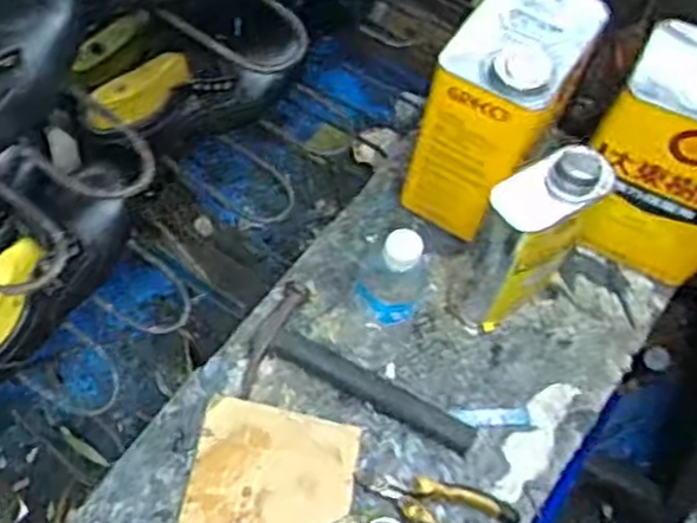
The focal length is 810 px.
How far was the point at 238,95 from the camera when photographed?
0.896 metres

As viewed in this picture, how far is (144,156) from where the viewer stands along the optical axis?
62.2 cm

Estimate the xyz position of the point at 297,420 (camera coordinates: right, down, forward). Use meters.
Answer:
(-0.051, 0.154, 0.787)

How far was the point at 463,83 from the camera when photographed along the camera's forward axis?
0.772 metres

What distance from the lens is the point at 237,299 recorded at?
4.969 ft

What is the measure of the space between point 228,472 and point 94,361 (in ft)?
2.481

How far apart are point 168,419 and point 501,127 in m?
0.418

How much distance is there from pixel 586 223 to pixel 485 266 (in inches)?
4.54

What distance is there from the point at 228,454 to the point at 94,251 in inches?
9.66

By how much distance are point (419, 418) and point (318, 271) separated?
0.195 metres

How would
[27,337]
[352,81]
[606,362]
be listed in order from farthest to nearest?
[352,81] → [606,362] → [27,337]

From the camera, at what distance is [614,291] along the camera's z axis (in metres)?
0.908

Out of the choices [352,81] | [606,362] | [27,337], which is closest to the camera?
[27,337]

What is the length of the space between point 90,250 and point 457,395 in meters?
0.396

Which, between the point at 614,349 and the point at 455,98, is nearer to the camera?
the point at 455,98

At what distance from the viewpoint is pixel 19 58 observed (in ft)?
1.852

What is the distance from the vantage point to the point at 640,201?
84.1 cm

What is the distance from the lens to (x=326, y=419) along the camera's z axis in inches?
32.21

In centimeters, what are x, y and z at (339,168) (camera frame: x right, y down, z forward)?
(-2.6, -19.2, 172.3)

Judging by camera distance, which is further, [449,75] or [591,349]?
[591,349]

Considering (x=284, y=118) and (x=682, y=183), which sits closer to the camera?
(x=682, y=183)

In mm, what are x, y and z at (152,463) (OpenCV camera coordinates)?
(-191, 197, 767)

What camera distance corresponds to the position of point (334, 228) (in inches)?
36.60
